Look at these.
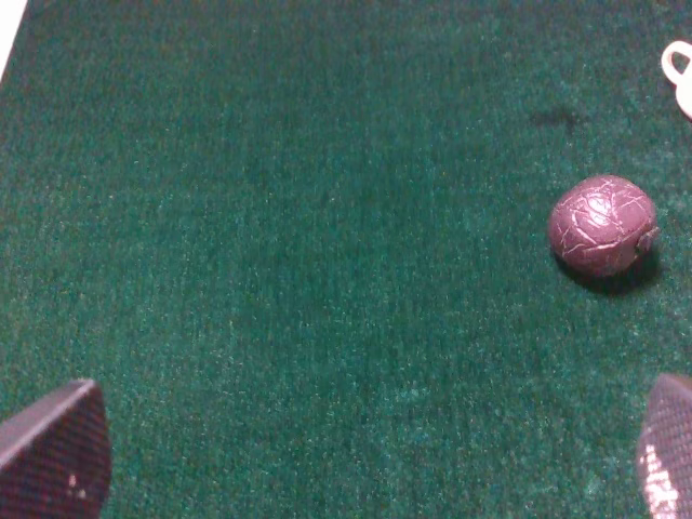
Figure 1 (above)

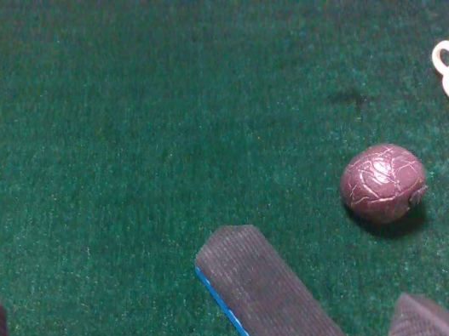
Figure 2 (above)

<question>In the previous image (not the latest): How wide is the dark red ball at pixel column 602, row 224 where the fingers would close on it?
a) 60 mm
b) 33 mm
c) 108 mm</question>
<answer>a</answer>
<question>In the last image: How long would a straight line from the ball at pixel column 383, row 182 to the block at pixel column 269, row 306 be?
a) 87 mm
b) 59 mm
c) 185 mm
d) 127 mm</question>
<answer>d</answer>
